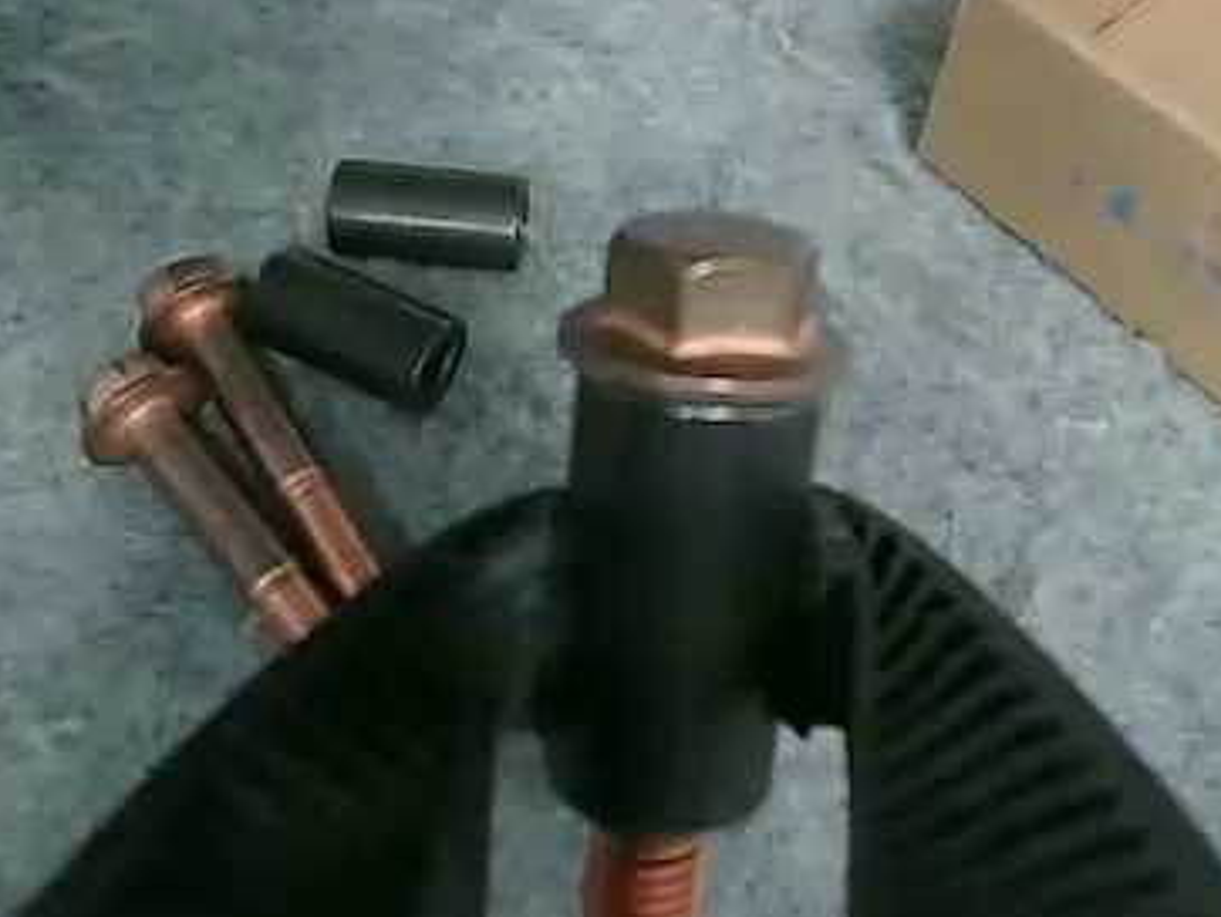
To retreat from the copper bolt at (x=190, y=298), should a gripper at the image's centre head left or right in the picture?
right

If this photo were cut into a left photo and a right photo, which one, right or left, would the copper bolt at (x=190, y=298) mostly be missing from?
right

